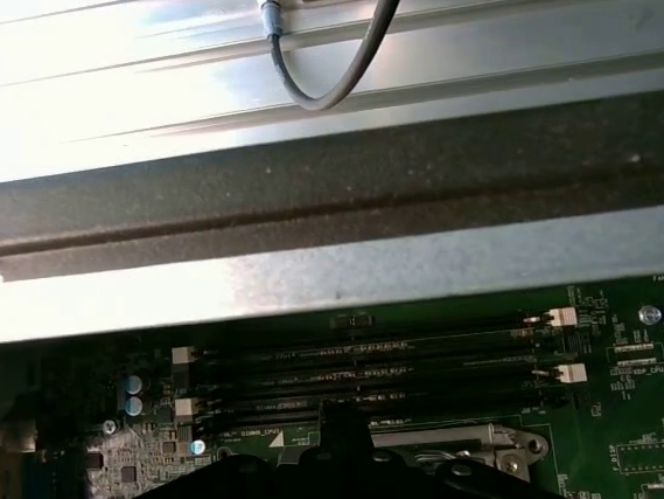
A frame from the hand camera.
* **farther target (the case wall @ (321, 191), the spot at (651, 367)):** The spot at (651, 367).
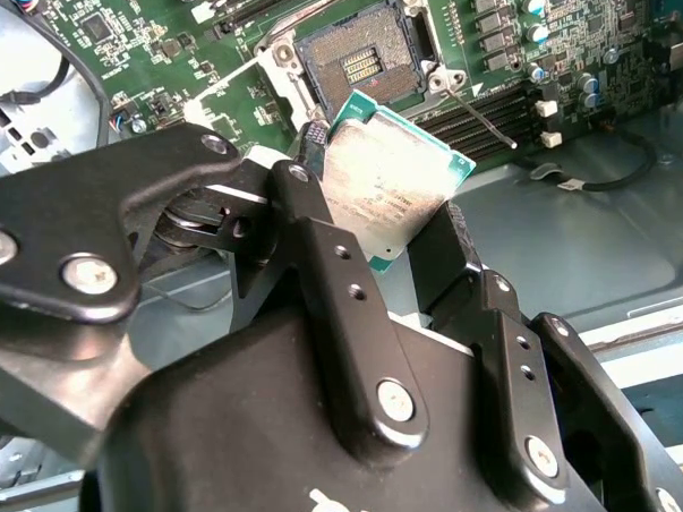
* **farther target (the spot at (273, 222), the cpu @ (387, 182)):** The cpu @ (387, 182).
